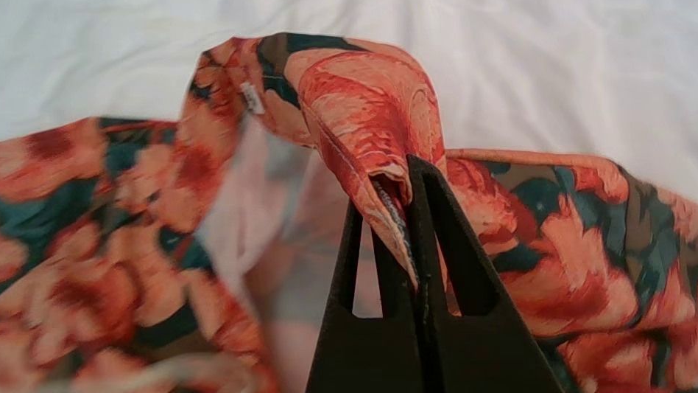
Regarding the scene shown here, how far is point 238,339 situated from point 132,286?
3.64 inches

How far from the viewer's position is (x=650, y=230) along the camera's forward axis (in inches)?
11.16

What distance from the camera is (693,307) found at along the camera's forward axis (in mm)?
274

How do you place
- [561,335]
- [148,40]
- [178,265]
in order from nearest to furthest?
[561,335], [178,265], [148,40]

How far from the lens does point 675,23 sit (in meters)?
0.402

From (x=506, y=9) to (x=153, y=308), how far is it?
384 millimetres

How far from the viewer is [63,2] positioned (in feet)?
1.577

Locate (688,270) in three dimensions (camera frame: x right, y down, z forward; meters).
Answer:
(0.206, 0.045, 0.281)

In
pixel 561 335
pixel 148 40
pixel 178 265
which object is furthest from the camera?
pixel 148 40

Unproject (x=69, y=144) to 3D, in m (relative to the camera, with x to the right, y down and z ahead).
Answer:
(-0.239, -0.044, 0.412)

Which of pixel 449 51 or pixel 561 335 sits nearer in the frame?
pixel 561 335

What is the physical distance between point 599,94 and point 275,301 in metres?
0.305

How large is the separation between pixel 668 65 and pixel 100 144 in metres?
0.485

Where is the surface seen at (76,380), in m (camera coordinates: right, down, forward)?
(-0.185, 0.125, 0.329)

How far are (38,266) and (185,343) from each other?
143mm

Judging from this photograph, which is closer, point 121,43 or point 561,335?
point 561,335

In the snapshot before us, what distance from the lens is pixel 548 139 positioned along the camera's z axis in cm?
37.1

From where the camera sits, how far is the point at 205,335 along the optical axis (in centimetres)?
32.4

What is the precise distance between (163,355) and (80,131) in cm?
21.7

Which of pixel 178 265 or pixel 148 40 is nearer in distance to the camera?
pixel 178 265

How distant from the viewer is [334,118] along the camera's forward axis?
0.428ft

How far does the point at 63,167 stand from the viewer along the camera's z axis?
0.404 metres

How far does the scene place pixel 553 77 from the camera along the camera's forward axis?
392 mm
